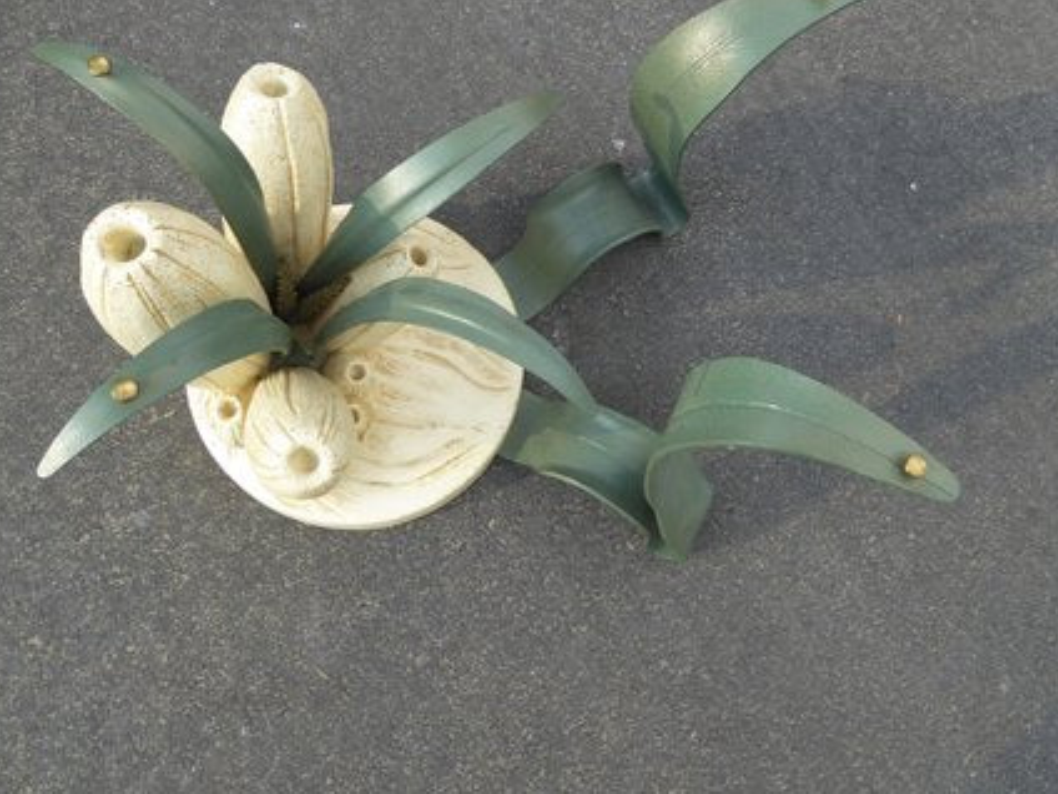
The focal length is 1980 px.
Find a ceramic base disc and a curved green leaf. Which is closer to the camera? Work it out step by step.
Ceramic base disc: at (397, 398), depth ≈ 148.9 cm
Curved green leaf: at (709, 423), depth ≈ 128.7 cm
Depths: 128.7 < 148.9
Answer: curved green leaf
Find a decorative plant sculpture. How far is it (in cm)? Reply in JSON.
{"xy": [425, 310], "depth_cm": 127.8}
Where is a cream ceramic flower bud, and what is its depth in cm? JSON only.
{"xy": [285, 163], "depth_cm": 133.4}
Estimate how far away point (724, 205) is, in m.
1.700
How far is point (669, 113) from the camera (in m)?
1.496
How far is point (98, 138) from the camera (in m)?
1.677
